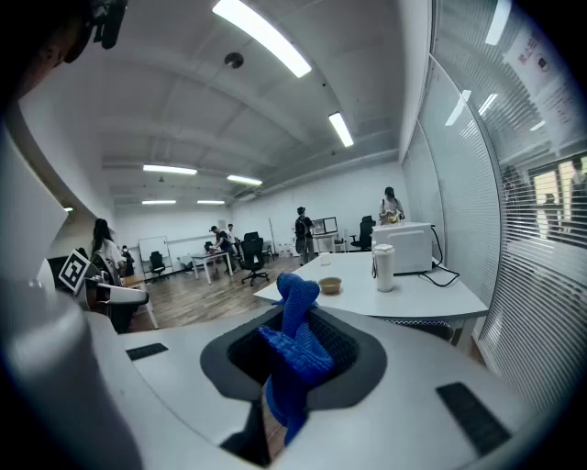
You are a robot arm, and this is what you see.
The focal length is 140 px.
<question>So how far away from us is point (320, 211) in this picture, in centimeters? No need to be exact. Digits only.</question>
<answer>431</answer>
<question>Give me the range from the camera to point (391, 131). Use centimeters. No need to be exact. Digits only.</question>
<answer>250</answer>
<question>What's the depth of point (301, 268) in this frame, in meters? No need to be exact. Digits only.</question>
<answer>1.09</answer>
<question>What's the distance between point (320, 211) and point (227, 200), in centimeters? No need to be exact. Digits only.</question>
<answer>395</answer>
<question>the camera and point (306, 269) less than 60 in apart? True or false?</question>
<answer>True</answer>
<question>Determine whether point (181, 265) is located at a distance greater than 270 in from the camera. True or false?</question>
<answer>False</answer>
